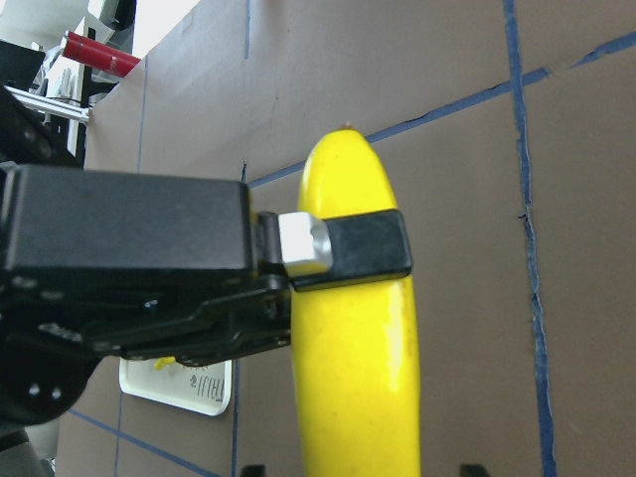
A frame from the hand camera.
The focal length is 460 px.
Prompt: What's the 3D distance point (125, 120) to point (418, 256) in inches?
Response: approximately 35.5in

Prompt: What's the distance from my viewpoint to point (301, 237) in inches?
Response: approximately 5.3in

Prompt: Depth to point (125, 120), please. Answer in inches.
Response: approximately 42.5in

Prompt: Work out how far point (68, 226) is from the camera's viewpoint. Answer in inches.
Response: approximately 4.3in

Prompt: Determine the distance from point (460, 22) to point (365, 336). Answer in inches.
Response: approximately 15.2in

